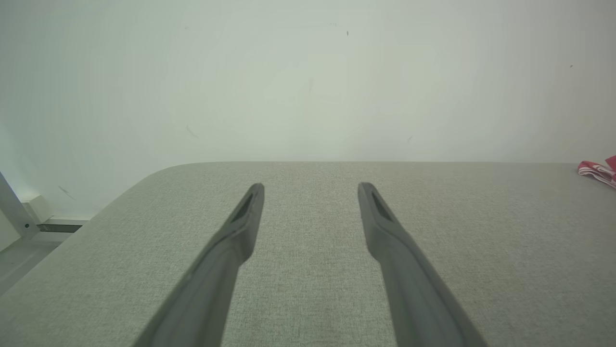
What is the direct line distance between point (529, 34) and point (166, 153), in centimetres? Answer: 98 cm
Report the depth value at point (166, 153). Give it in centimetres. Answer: 66 cm
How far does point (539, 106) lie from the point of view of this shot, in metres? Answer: 0.60 m
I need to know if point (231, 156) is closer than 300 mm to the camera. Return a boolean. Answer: false
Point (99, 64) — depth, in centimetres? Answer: 55 cm
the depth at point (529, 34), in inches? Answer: 21 in
